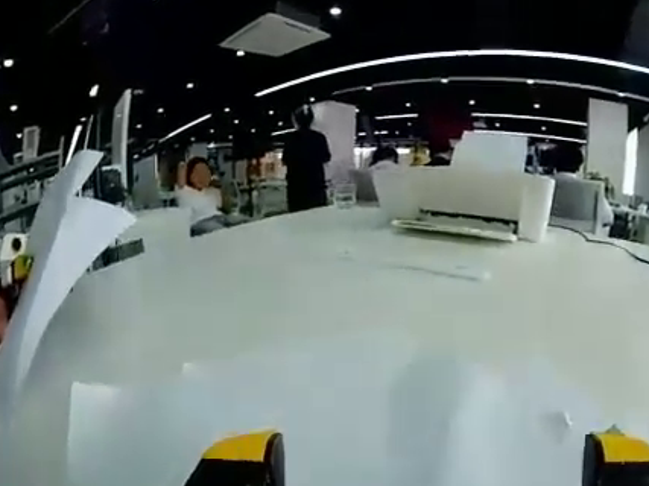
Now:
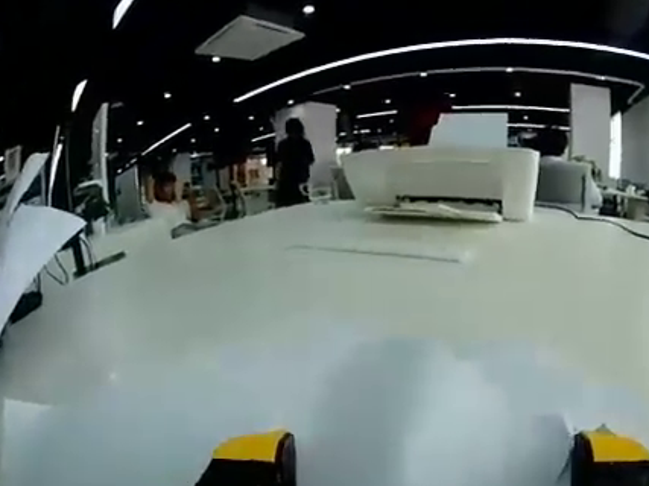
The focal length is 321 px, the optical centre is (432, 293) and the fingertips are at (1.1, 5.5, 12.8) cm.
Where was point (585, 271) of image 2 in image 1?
[589, 294]
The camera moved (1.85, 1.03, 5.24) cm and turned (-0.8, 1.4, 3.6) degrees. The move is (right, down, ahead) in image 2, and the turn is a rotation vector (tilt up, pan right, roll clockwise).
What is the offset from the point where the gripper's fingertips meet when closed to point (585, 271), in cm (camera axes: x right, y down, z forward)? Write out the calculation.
In image 1: (589, 294)
Lens distortion: too large to triangulate
Depth by eye ≈ 32.7 cm
Right of the camera ≈ 17.0 cm
Down from the camera ≈ -2.5 cm
From the fingertips = (right, down, depth) − fingertips = (17.0, -2.5, 32.7) − (1.1, 5.5, 12.8) = (15.9, -8.0, 19.9) cm
Between the fingers? no
